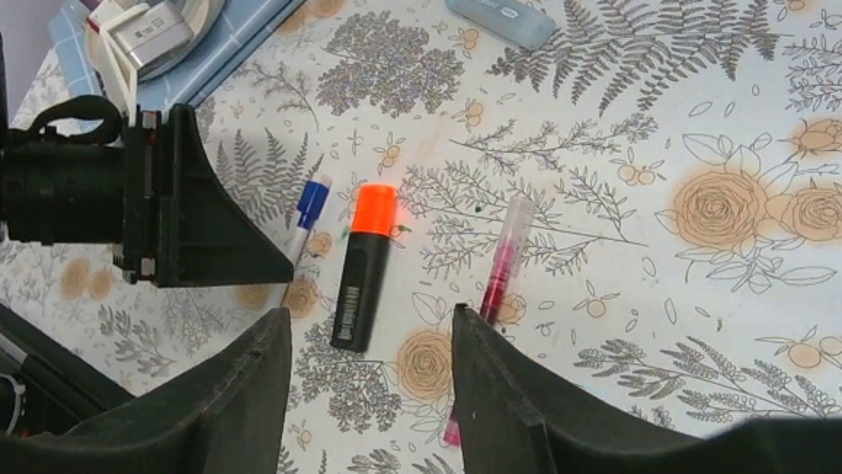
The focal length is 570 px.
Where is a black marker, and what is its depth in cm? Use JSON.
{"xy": [374, 217], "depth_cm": 35.9}
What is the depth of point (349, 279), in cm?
35.5
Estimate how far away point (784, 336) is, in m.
0.253
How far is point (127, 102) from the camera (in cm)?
31.2
